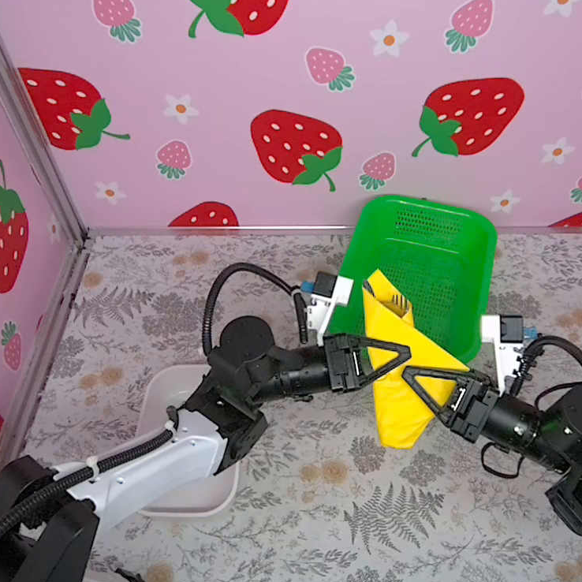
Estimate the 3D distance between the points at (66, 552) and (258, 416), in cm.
25.2
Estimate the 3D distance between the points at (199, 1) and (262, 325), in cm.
58.5
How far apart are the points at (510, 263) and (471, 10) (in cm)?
50.0
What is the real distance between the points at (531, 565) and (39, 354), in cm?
92.5
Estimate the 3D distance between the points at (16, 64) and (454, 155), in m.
0.811
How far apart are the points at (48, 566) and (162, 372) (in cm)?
53.3
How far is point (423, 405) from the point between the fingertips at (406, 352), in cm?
6.7
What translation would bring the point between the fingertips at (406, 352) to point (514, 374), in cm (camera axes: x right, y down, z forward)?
11.8, 2.0, -3.6
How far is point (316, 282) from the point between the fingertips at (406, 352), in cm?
13.8
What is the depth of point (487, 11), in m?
0.930
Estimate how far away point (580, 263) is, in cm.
119.1
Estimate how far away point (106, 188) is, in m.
1.195
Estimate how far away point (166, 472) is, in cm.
54.9
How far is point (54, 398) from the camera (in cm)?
99.0
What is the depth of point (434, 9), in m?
0.926
